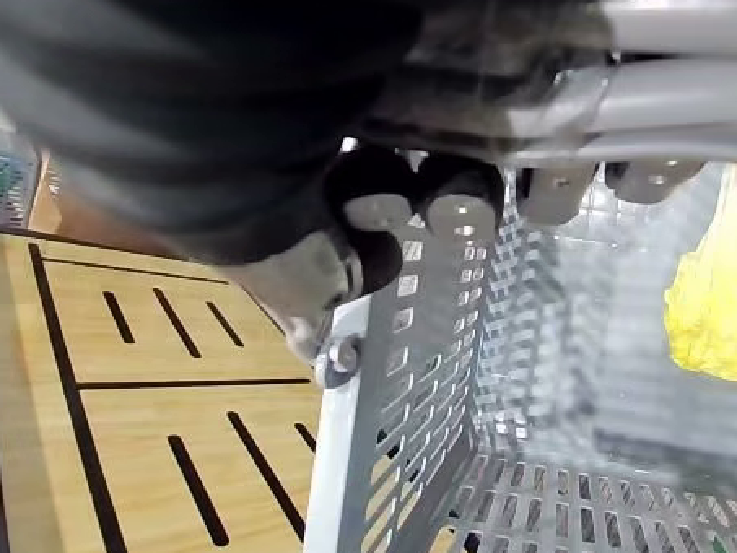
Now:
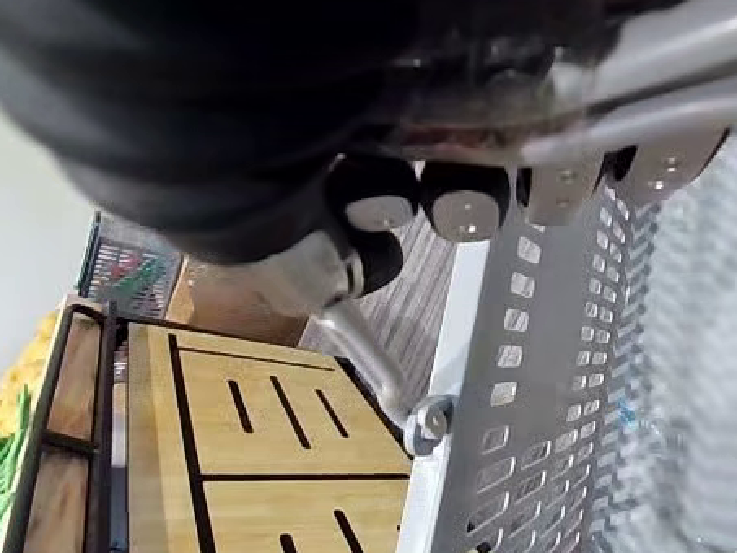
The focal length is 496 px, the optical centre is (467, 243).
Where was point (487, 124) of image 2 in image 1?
on the gripper
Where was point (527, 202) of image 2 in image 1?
on the gripper
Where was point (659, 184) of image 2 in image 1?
on the gripper
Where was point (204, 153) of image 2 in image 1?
on the gripper
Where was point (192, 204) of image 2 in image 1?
on the gripper
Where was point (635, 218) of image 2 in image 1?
hidden
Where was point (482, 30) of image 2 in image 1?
moved
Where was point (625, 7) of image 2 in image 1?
moved
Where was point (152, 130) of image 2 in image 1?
on the gripper
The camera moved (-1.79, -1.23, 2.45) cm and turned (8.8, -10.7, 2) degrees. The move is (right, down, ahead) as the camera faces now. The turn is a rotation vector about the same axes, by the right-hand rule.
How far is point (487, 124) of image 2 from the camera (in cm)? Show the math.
Match in image 1: it moves with the camera, so can't triangulate
Depth ≈ 7.3 cm
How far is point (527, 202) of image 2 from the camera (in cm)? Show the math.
Match in image 1: it moves with the camera, so can't triangulate
Depth ≈ 9.9 cm
